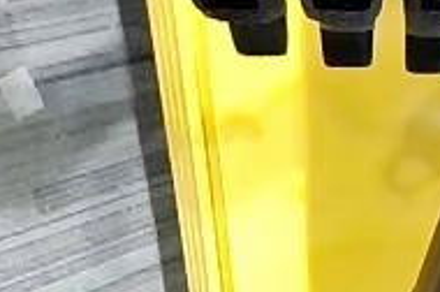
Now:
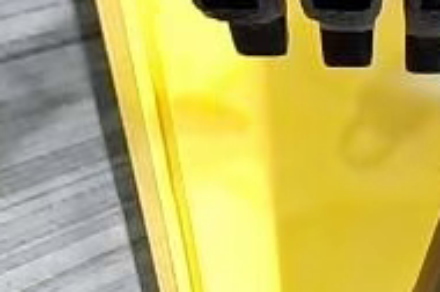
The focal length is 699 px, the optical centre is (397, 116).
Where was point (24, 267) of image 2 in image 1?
[57, 282]
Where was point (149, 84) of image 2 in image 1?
[196, 105]
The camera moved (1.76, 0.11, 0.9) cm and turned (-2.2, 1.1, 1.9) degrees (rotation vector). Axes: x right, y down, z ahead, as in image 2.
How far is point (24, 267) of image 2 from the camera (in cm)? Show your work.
Match in image 1: (57, 282)
Lens distortion: small
With the camera's turn undone = (57, 282) rotated by (2.2, -1.1, -1.9) degrees = (49, 267)
Shift in x = 49 - 24 = 25 px
Pixels from centre = 49 - 397 = -348 px
Depth = (focal length * move right - pixels from centre * move ahead) / shift = (699 * 1.76 - (-348) * 0.9) / 25 = (1230.24 - (-313.2)) / 25 = 1543.44 / 25 = 61.7 cm
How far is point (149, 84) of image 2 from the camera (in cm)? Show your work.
Match in image 1: (196, 105)
Lens distortion: small
With the camera's turn undone = (196, 105) rotated by (2.2, -1.1, -1.9) degrees = (180, 85)
Shift in x = 180 - 149 = 31 px
Pixels from centre = 180 - 397 = -217 px
Depth = (focal length * move right - pixels from centre * move ahead) / shift = (699 * 1.76 - (-217) * 0.9) / 31 = (1230.24 - (-195.3)) / 31 = 1425.54 / 31 = 46.0 cm
